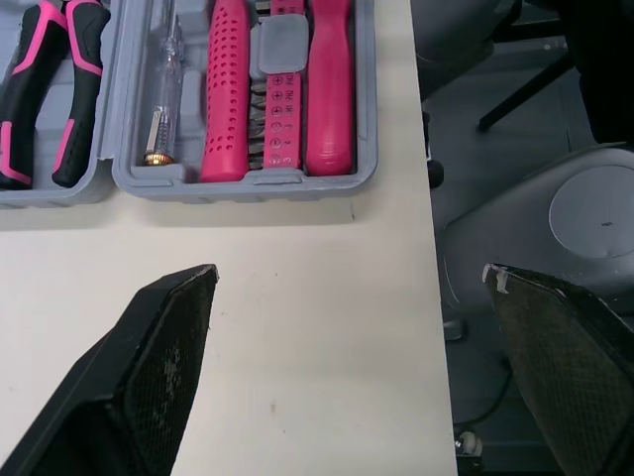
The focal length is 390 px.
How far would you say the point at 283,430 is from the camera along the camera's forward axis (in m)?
0.162

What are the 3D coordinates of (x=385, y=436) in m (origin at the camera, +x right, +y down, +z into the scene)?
(0.027, 0.081, 0.158)

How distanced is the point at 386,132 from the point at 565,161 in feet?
0.460

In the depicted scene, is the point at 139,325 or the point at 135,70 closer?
the point at 139,325

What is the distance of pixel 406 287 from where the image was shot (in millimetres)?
170

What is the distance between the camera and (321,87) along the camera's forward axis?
0.177 metres

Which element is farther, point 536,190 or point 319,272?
point 536,190

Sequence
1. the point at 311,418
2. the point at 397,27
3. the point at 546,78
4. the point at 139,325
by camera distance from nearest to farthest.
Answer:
the point at 139,325 < the point at 311,418 < the point at 397,27 < the point at 546,78

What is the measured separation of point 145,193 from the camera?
17.0cm

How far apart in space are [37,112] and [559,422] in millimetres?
247

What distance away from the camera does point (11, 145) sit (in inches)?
7.28

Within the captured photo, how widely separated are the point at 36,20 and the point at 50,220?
0.339 ft

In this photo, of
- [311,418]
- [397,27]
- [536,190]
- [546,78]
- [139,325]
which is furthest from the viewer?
[546,78]

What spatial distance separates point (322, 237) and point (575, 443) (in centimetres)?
12.3

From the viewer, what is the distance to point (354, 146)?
17.4 cm

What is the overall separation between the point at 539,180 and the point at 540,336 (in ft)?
0.713

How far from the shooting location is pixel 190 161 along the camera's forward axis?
18.6 cm

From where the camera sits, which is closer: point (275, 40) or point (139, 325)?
point (139, 325)

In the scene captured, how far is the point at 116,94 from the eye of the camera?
0.186 m

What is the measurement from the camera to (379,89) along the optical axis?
19.4 cm

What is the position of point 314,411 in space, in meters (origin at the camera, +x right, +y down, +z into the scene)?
(-0.002, 0.072, 0.163)

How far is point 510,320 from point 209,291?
2.87 inches

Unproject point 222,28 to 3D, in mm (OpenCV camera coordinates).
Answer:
(-47, -102, 188)
